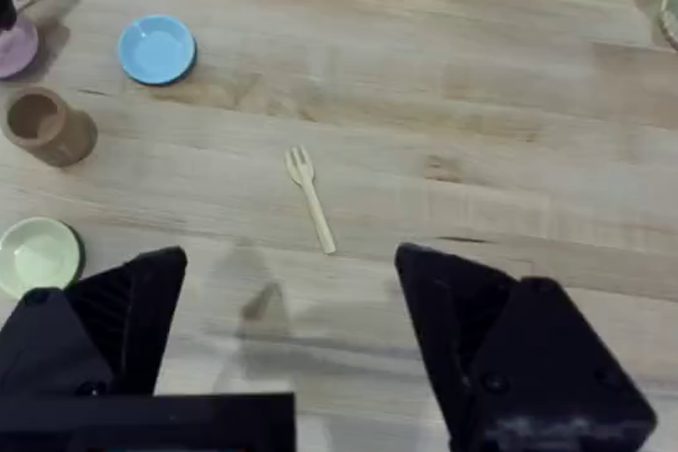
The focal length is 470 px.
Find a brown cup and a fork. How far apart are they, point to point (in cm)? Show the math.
Brown cup: at (47, 127), depth ≈ 44.8 cm
Fork: at (297, 158), depth ≈ 47.2 cm
Gap in the image plane ≈ 24.2 cm
Depth gap = 47.2 − 44.8 = 2.4 cm
Total distance = √(gap in the image plane² + depth gap²) = √(24.2² + 2.4²) = 24.3 cm
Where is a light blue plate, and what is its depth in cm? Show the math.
Position in the image: (156, 45)
Edges: (119, 50), (194, 50)
Span in the image = 194 − 119 = 75 px
Actual span ≈ 7.7 cm
Depth = focal length × actual span / span in the image = 470 × 7.7 / 75 = 48.3 cm
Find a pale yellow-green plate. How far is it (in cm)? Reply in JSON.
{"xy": [36, 256], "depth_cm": 44.4}
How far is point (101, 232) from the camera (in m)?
0.454
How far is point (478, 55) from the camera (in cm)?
50.5
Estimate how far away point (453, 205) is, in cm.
47.0
